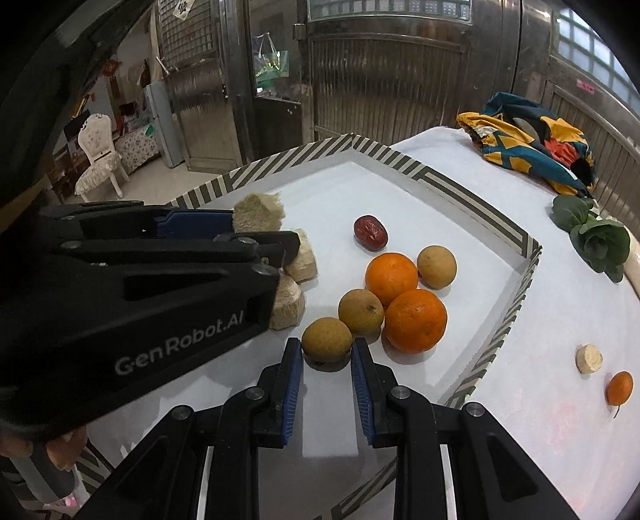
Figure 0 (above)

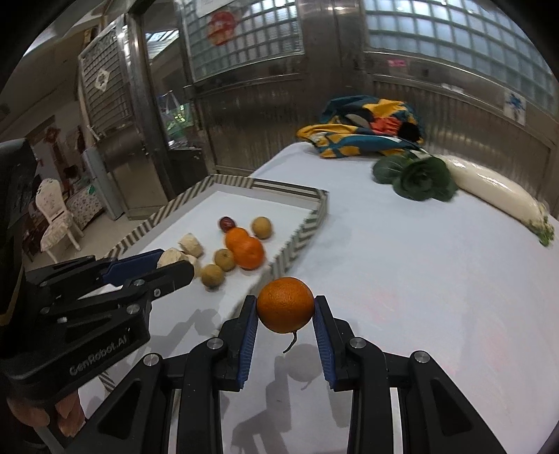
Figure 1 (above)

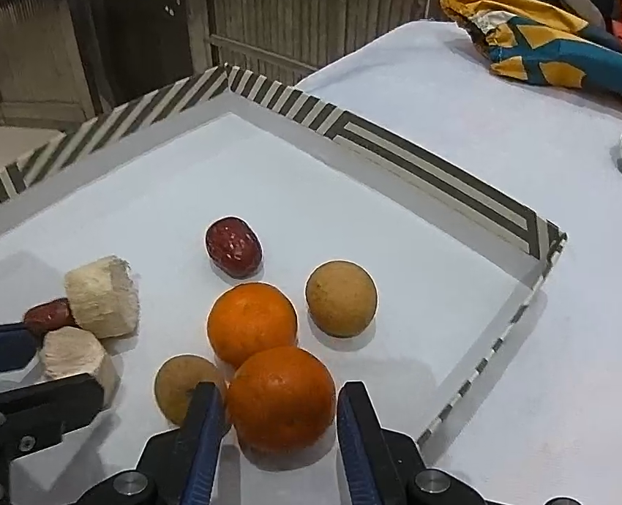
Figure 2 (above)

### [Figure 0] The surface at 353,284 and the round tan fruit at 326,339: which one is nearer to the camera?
Of the surface at 353,284 and the round tan fruit at 326,339, the one in front from the camera's view is the round tan fruit at 326,339.

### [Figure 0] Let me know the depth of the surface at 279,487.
The distance from the camera to the surface at 279,487 comes out to 87 mm.

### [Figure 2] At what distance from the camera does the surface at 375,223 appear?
The surface at 375,223 sits 217 mm from the camera.

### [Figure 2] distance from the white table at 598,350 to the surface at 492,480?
In the real scene, the white table at 598,350 and the surface at 492,480 are separated by 83 mm, point to point.

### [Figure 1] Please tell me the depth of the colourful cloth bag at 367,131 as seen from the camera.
The camera sees the colourful cloth bag at 367,131 at a depth of 413 mm.

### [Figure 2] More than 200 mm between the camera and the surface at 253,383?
no

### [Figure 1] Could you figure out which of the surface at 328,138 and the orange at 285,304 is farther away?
Measured from the camera, the farther of the surface at 328,138 and the orange at 285,304 is the surface at 328,138.

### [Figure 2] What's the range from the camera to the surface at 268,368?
The z-distance from the camera to the surface at 268,368 is 124 mm.

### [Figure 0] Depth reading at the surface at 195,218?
In camera coordinates, the surface at 195,218 has a depth of 115 mm.

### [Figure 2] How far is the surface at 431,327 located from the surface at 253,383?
Measured point to point, the surface at 431,327 and the surface at 253,383 are 84 mm apart.

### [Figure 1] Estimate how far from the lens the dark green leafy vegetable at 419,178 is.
The camera sees the dark green leafy vegetable at 419,178 at a depth of 314 mm.

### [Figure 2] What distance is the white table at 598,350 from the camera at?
The photo places the white table at 598,350 at a depth of 170 mm.

